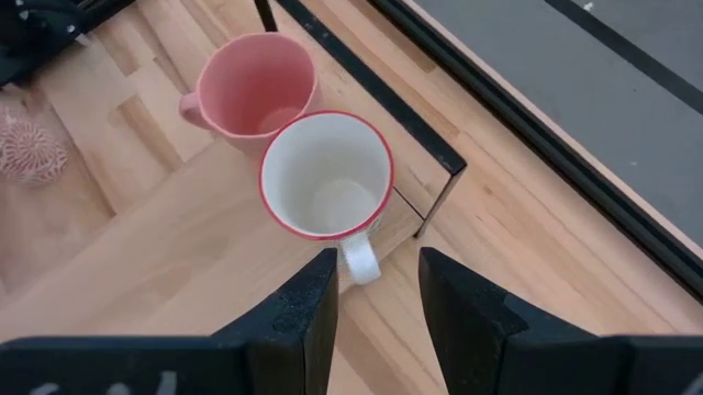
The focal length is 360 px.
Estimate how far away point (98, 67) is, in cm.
45.8
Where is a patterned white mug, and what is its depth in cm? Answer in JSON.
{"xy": [325, 175], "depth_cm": 27.0}
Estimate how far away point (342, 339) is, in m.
0.335
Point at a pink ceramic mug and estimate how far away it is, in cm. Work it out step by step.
Location: (257, 89)
Edges: (225, 135), (293, 41)
Apparent size = √((293 - 225)² + (135 - 41)²) = 116 px
Actual size ≈ 8.8 cm
Depth = focal length × actual size / apparent size = 360 × 8.8 / 116 = 27.3 cm
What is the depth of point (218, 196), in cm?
34.3
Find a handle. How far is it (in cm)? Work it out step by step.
Location: (363, 262)
Edges: (352, 236), (369, 281)
Apparent size = √((369 - 352)² + (281 - 236)²) = 48 px
Actual size ≈ 3.0 cm
Depth = focal length × actual size / apparent size = 360 × 3.0 / 48 = 22.5 cm
